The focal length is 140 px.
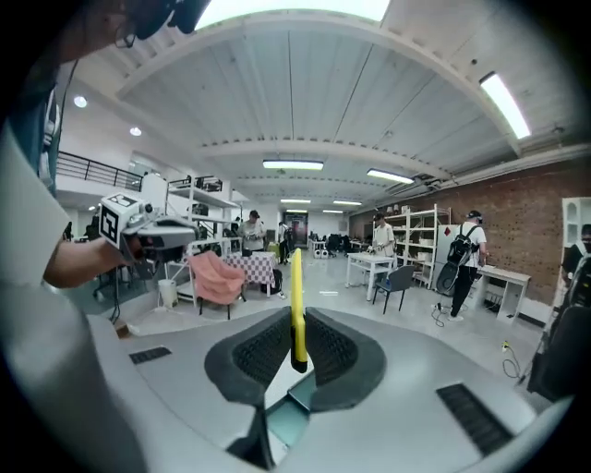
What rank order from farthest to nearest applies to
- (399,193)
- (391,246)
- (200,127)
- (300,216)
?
(300,216) > (399,193) > (391,246) > (200,127)

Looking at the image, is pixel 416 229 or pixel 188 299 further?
pixel 416 229

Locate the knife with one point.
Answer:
[298, 300]

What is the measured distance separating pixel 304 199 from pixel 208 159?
559.7 centimetres

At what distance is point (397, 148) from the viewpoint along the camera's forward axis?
10.739 feet

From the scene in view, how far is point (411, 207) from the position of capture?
5664 millimetres

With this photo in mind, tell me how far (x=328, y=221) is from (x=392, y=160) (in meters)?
5.316

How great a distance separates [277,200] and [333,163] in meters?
4.734

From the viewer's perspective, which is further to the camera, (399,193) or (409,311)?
(399,193)

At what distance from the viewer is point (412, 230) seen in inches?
209.40

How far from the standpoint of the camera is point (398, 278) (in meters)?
2.632

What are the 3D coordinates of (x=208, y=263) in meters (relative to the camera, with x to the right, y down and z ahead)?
(-2.307, 0.638, 3.267)

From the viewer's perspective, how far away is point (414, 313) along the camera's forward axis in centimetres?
274.5

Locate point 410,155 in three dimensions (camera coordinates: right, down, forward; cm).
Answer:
(372.9, -274.8, 343.1)

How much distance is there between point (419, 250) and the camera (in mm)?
5047

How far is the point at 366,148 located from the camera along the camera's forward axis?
11.987 feet

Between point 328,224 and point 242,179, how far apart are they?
5696mm

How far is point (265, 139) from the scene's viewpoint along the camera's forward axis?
3.607 metres
